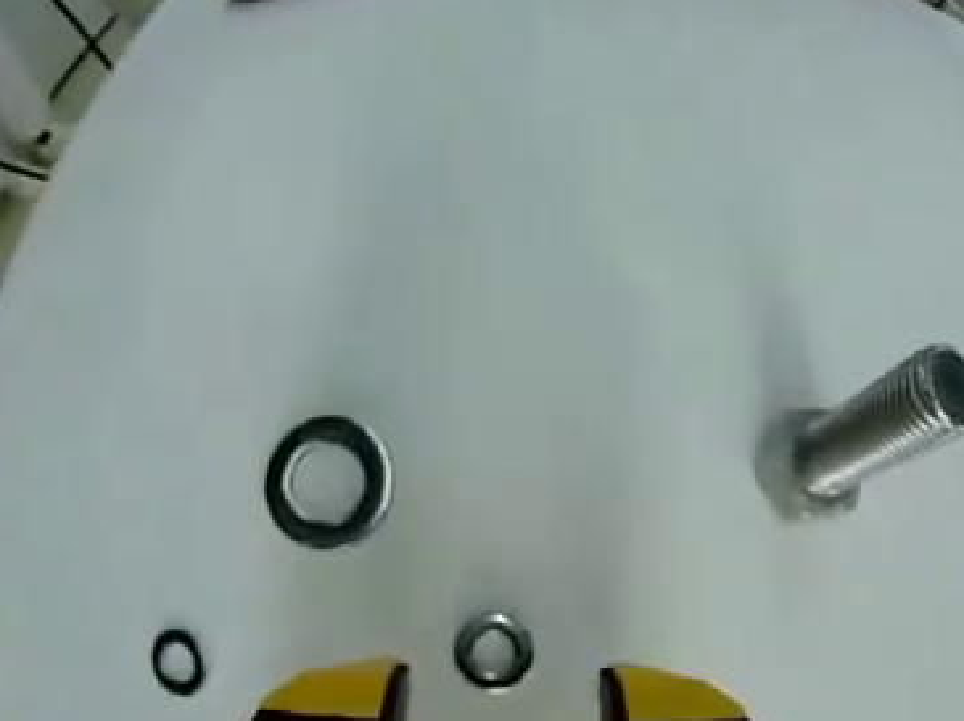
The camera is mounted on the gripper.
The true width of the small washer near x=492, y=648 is 1.9 centimetres.
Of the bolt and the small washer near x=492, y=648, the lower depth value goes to the bolt.
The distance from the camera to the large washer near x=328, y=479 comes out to 14.3 centimetres.
